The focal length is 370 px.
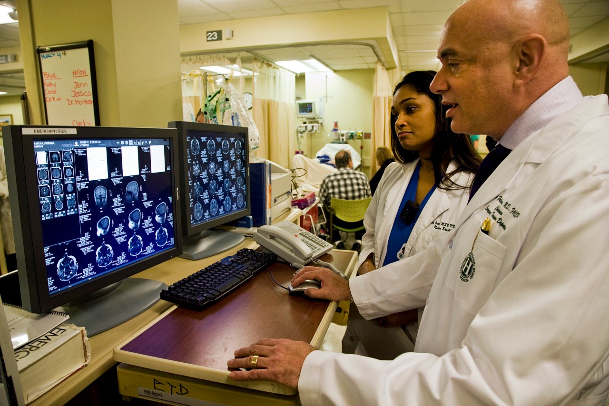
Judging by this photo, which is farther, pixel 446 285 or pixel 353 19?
pixel 353 19

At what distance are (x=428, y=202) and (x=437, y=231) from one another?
125 mm

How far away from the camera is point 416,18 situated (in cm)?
460

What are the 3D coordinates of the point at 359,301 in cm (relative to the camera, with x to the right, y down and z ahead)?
(18, 32, 120)

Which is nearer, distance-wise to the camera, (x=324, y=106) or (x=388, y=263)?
(x=388, y=263)

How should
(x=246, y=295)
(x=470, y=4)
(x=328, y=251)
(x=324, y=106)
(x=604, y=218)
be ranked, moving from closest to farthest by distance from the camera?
(x=604, y=218) < (x=470, y=4) < (x=246, y=295) < (x=328, y=251) < (x=324, y=106)

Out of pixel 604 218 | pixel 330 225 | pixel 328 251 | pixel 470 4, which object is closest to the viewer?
pixel 604 218

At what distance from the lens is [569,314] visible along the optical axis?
0.57m

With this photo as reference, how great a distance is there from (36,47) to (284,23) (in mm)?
3310

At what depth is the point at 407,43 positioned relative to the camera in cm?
592

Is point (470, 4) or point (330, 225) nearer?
point (470, 4)

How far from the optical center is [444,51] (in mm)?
829

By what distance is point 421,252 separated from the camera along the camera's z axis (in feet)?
3.87

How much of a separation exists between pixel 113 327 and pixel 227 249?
2.06ft

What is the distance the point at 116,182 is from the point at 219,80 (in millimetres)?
1864

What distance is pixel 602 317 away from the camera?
0.57 meters

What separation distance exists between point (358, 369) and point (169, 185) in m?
0.80

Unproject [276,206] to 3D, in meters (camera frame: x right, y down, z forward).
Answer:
(-0.16, 0.02, 2.09)

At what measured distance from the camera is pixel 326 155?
6.70 metres

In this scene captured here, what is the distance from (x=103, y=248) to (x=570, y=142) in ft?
3.49

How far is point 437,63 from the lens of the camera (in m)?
7.71

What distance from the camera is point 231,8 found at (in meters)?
4.34

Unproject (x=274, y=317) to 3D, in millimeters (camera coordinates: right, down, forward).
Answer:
(-80, 303, 985)
